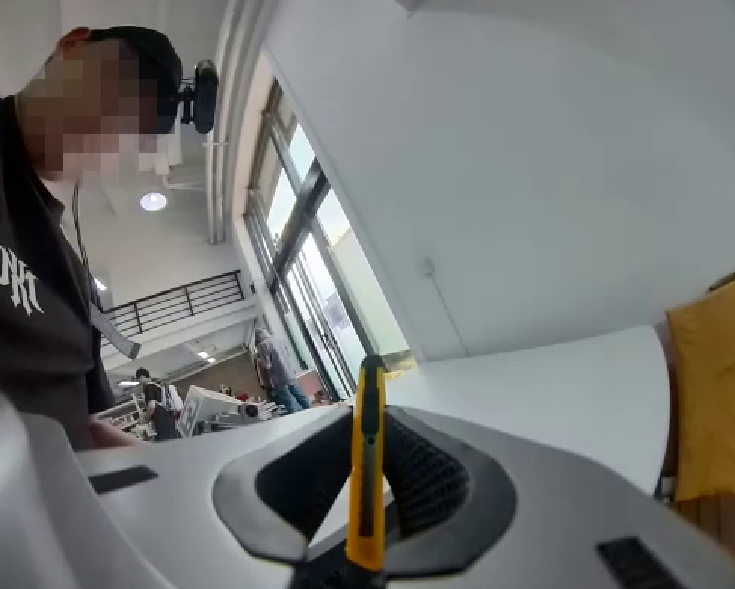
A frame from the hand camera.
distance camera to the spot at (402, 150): 1.07m
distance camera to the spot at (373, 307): 2.24m
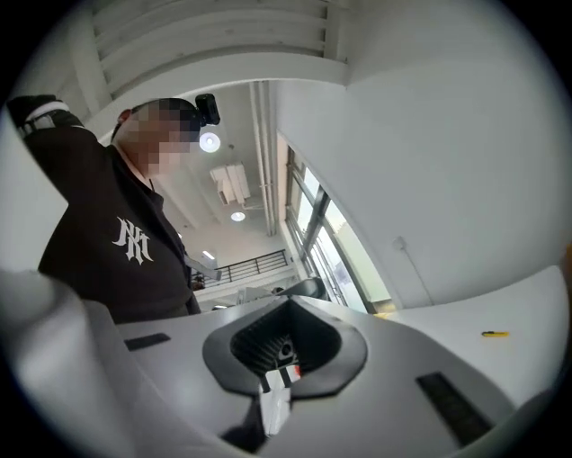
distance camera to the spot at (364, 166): 1.01m
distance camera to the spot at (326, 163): 1.55m
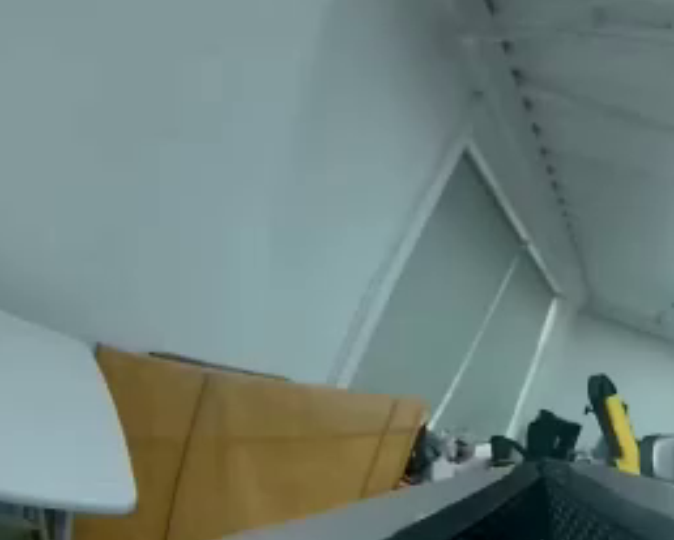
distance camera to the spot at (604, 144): 1.97m
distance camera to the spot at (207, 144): 1.26m
